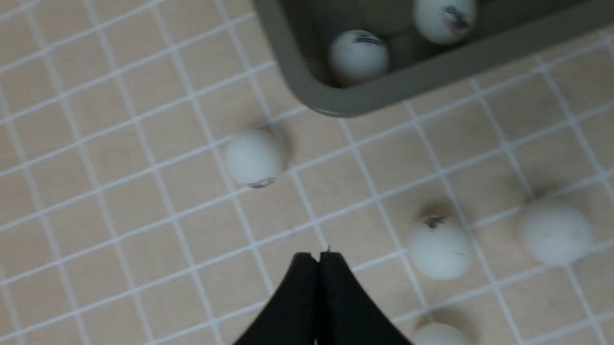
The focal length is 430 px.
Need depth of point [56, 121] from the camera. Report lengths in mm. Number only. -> 330
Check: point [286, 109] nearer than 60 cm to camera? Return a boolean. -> true
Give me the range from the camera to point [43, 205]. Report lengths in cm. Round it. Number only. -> 33
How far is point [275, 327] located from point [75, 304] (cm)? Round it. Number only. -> 30
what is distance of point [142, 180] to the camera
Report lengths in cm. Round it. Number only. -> 32
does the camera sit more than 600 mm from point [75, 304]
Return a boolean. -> false
